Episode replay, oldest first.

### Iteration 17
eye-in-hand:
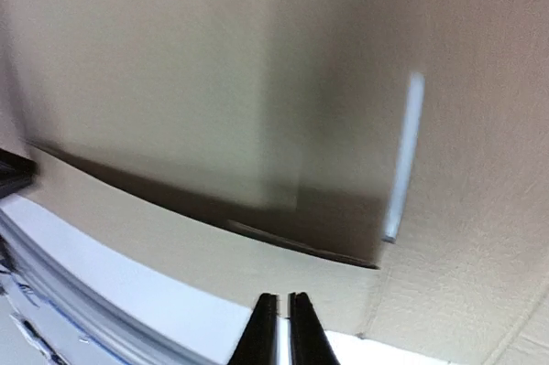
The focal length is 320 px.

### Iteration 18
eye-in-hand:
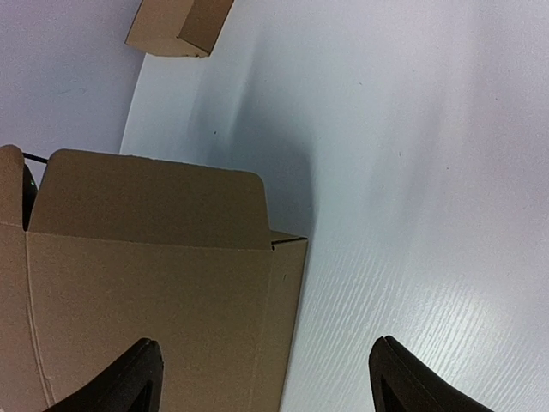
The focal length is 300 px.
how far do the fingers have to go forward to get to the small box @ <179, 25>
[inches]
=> about 15 inches
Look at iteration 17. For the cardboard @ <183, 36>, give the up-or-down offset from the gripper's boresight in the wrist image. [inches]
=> 3 inches up
